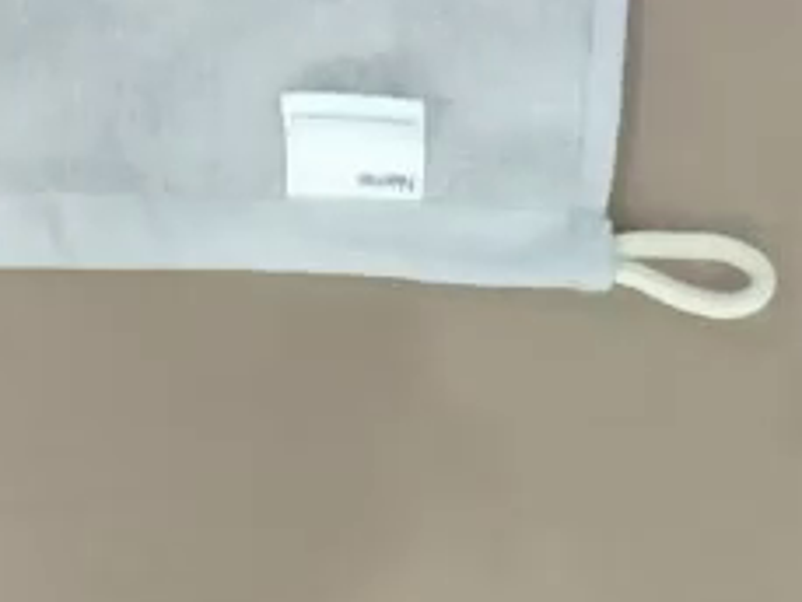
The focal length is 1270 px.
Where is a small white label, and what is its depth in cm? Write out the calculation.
Position in the image: (355, 145)
Endpoints: (285, 147), (425, 147)
Size in pixels = 425 - 285 = 140 px
Real size: about 3.1 cm
Distance from the camera = focal length * real size / size in pixels = 1270 * 3.1 / 140 = 28.1 cm
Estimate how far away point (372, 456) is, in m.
0.298
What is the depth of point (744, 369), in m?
0.283
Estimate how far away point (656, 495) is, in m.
0.294
